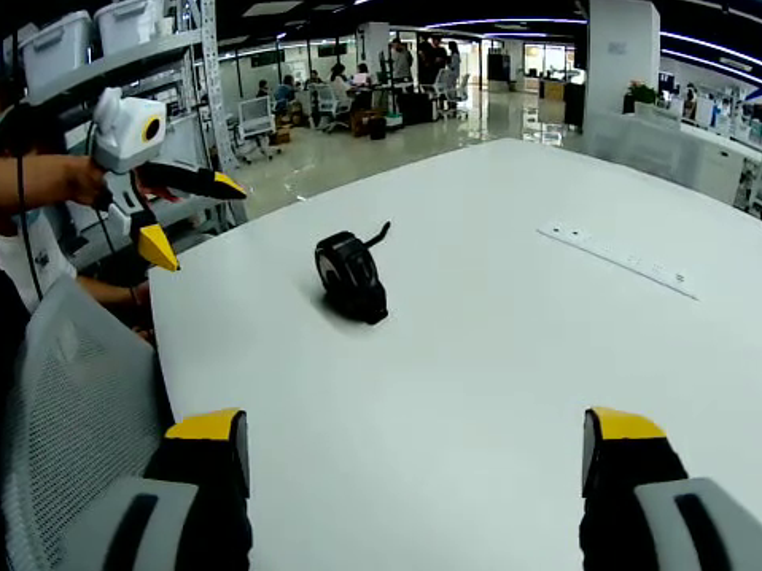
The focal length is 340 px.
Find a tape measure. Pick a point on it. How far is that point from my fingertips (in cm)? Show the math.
Where the fingertips would meet: pixel (427, 409), depth ≈ 12.5 cm
Tape measure: pixel (352, 274), depth ≈ 35.4 cm
Ahead = object depth - fingertip depth = 35.4 - 12.5 = 22.9 cm
Right of the fingertips ≈ -7.4 cm
Down from the fingertips ≈ -4.2 cm
Distance = sqrt(ahead^2 + right^2 + down^2) = sqrt(22.9^2 + (-7.4)^2 + (-4.2)^2) = 24.4 cm
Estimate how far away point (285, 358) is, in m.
0.329
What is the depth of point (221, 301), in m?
0.414
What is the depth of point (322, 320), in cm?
38.1
